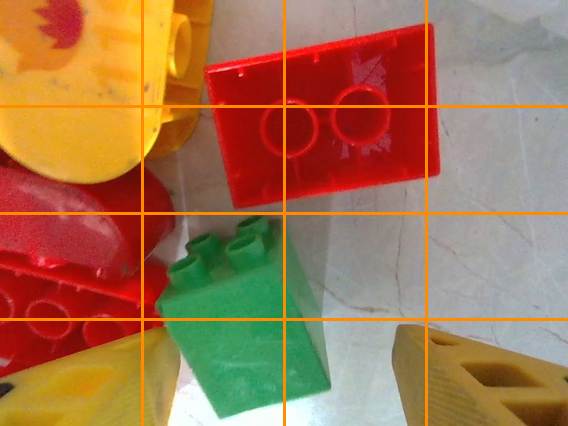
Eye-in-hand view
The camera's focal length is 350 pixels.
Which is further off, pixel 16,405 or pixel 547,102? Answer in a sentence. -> Comparing pixel 547,102 and pixel 16,405, the more distant object is pixel 547,102.
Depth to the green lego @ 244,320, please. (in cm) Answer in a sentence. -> The depth of the green lego @ 244,320 is 8.1 cm.
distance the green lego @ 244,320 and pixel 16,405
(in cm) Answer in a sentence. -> The 3D distance between the green lego @ 244,320 and pixel 16,405 comes to 4.3 cm.
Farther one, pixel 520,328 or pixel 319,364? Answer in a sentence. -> Measured from the camera, the farther of pixel 520,328 and pixel 319,364 is pixel 520,328.
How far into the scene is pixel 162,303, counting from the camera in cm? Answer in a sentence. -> The estimated depth of pixel 162,303 from the camera is 8.1 cm.
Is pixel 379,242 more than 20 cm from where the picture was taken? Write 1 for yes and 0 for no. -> 0
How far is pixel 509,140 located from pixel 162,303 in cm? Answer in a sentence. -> As the crow flies, pixel 509,140 to pixel 162,303 is 10.2 cm.
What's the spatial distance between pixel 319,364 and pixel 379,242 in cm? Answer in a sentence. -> Taking depth into account, pixel 319,364 and pixel 379,242 are 4.2 cm apart.
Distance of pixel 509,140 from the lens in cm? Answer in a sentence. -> In camera coordinates, pixel 509,140 has a depth of 9.8 cm.
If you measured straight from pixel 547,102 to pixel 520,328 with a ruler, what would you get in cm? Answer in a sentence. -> The distance from pixel 547,102 to pixel 520,328 is 7.3 cm.
